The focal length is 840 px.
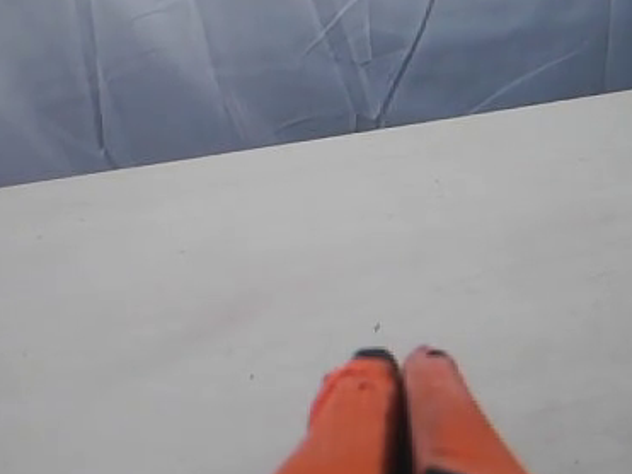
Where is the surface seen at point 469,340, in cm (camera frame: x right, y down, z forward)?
(9.4, 6.3, 51.1)

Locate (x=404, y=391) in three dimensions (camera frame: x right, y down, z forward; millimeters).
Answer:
(11, 19, 103)

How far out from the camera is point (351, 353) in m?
0.515

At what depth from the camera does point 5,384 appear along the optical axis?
1.754ft

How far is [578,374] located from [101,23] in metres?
0.509

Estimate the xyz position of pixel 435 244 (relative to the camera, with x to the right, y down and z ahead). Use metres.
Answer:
(0.084, 0.006, 0.585)

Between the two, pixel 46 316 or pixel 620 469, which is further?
pixel 46 316

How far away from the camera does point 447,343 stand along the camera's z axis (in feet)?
1.681

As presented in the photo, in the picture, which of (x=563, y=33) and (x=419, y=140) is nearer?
(x=419, y=140)

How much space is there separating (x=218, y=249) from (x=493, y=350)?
0.701 feet

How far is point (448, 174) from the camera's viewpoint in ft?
2.120

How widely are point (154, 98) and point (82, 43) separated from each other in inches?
3.11

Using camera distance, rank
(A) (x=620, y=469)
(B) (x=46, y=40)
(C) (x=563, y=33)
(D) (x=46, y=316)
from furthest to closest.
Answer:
(C) (x=563, y=33) → (B) (x=46, y=40) → (D) (x=46, y=316) → (A) (x=620, y=469)

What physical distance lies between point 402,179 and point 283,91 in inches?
8.48

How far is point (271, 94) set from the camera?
81.3 centimetres

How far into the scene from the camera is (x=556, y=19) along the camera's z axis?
2.588 feet

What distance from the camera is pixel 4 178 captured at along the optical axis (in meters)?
0.812

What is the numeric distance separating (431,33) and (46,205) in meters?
0.378

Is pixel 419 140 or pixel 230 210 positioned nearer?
pixel 230 210

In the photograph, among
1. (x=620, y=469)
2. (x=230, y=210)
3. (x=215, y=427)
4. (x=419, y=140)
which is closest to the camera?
(x=620, y=469)

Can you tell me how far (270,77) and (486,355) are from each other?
403 mm

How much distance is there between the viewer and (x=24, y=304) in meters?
0.589

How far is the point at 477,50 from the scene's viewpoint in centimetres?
80.3
